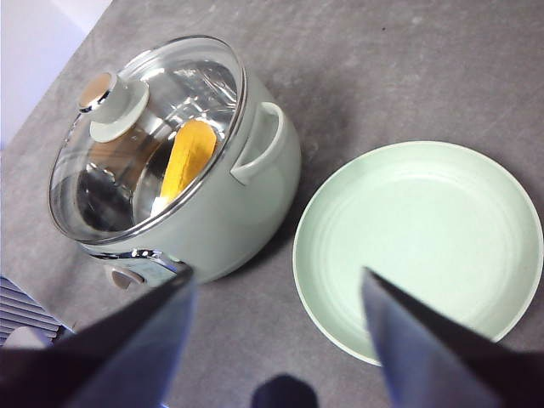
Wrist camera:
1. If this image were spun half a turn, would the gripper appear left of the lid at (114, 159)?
yes
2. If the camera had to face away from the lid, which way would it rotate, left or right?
right
